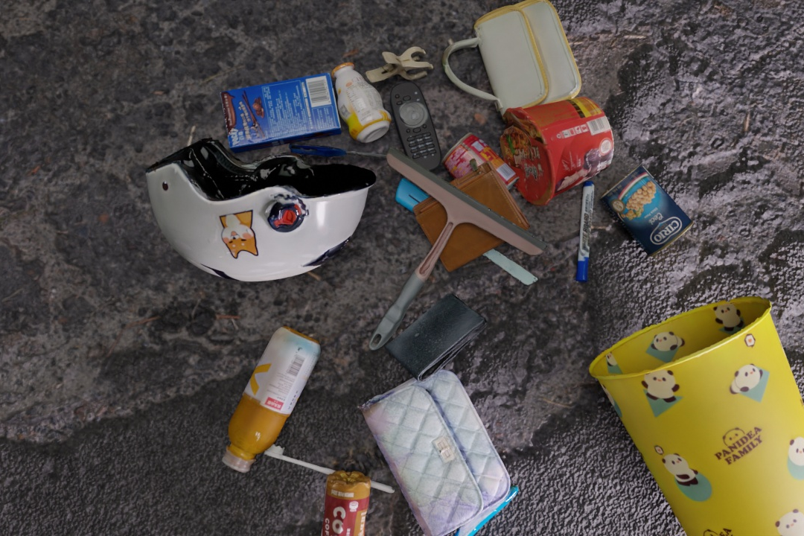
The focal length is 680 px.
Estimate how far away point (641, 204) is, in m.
0.914
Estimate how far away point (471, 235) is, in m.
0.903
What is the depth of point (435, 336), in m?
0.898
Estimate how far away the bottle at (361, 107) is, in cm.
95.5
